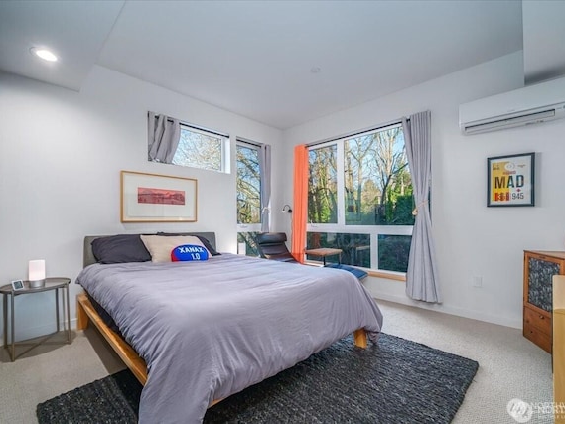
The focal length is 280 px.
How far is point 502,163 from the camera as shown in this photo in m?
2.80

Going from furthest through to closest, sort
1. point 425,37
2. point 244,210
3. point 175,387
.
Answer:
point 244,210
point 425,37
point 175,387

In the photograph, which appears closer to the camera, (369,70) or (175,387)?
(175,387)

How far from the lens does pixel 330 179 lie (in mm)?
4500

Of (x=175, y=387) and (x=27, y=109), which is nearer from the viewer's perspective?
(x=175, y=387)

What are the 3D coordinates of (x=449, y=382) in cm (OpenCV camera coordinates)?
(108, 110, 177)

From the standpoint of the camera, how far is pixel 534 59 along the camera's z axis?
232 centimetres

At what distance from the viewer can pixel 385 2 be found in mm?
2086

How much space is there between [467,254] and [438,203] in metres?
0.65

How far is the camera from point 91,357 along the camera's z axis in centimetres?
216

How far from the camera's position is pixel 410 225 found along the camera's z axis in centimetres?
354

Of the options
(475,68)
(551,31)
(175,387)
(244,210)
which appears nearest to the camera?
(175,387)

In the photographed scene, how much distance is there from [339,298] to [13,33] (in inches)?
119

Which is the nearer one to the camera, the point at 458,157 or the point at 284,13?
the point at 284,13

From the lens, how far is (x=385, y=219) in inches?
149

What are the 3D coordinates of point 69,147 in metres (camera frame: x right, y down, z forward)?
(-2.13, -0.65, 2.78)

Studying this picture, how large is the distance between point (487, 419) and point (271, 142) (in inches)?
172

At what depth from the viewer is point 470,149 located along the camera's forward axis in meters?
3.02

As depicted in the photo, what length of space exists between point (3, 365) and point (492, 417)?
3.22 metres

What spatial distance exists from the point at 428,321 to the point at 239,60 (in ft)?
11.1

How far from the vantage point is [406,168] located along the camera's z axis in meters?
3.59

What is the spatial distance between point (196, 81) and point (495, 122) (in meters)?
3.26

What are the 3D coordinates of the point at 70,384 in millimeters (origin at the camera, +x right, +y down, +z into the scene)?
(-1373, 1122, 1809)
